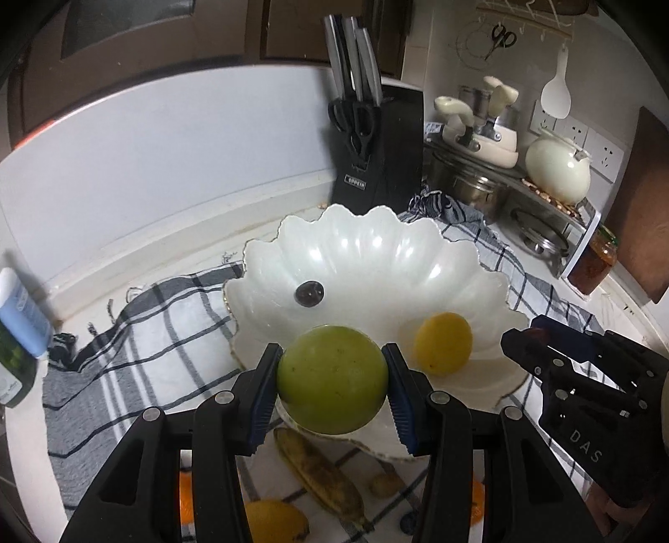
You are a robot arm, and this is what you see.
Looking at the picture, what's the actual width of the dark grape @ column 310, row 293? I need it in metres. Probably around 0.031m.
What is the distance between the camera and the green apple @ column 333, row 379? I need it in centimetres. About 8.5cm.
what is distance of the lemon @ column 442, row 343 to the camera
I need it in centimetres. Close to 19.7cm.
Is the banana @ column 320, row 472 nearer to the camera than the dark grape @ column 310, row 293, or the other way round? Going with the banana.
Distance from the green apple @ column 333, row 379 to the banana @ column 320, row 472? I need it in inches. The distance is about 4.5in.
